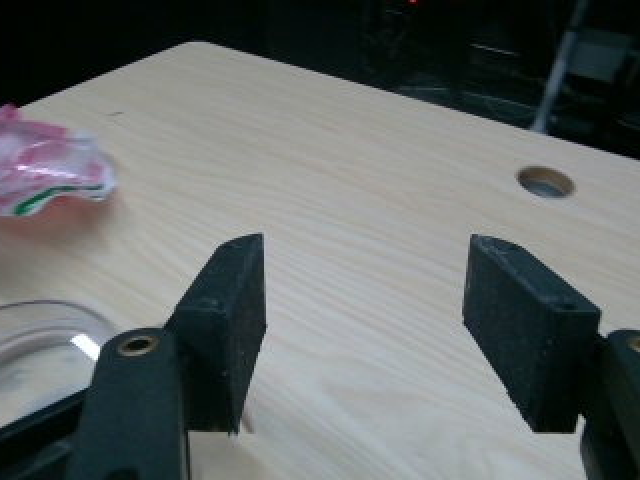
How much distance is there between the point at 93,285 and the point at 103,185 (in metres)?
0.095

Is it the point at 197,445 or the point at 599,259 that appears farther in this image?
the point at 599,259

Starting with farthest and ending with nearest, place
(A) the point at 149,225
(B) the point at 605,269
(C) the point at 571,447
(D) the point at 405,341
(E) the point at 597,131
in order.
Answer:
(E) the point at 597,131 > (A) the point at 149,225 > (B) the point at 605,269 > (D) the point at 405,341 > (C) the point at 571,447

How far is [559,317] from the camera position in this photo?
0.224 feet

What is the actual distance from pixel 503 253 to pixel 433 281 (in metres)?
0.219

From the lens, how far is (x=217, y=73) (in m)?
0.574

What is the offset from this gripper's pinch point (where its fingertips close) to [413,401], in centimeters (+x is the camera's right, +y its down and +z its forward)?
(4.0, 8.3, 12.8)

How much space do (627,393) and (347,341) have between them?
0.718 feet

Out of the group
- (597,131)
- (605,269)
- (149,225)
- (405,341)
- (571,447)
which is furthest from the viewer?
(597,131)

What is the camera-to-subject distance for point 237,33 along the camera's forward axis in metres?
1.511

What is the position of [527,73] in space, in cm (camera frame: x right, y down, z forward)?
(88.4, -71.3, 182.7)

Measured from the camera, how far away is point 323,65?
162.3cm

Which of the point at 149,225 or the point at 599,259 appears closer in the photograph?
the point at 599,259

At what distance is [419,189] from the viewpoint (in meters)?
0.382

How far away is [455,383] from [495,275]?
183 mm

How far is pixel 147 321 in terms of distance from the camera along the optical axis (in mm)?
285

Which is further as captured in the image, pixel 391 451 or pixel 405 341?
pixel 405 341

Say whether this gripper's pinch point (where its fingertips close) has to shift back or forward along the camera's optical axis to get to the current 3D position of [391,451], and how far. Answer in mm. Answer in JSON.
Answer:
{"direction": "forward", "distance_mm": 109}

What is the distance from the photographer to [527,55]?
179.4 centimetres

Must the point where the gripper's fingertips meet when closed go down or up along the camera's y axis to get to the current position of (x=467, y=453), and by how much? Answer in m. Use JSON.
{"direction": "down", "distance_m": 0.102}

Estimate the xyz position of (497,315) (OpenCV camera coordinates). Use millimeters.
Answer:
(35, 15, 86)

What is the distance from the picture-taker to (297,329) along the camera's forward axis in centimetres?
27.8

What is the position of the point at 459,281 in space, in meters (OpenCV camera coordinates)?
(0.097, 0.029, 0.303)

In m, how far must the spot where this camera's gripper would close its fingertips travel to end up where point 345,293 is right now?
0.188

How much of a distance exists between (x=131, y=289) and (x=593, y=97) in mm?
1815

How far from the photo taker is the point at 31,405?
0.174 metres

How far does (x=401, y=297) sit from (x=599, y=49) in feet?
4.837
